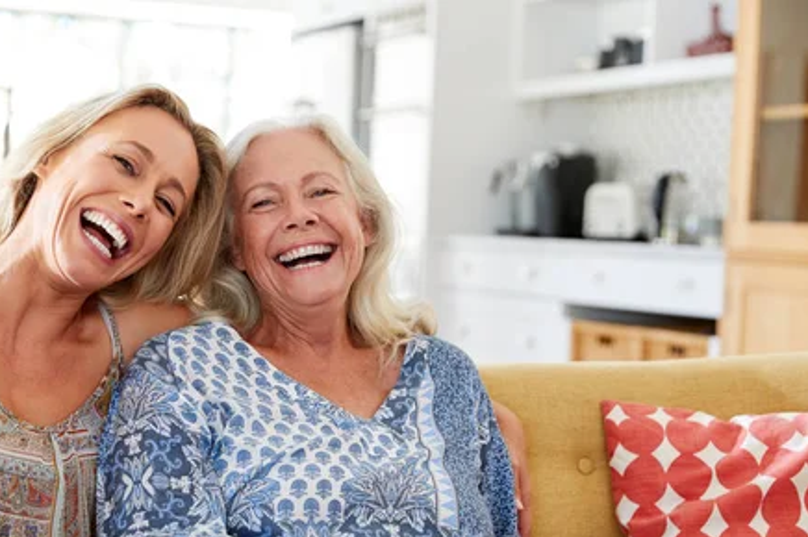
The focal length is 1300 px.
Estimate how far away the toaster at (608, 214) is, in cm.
509.8
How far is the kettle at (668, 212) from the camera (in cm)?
490.6
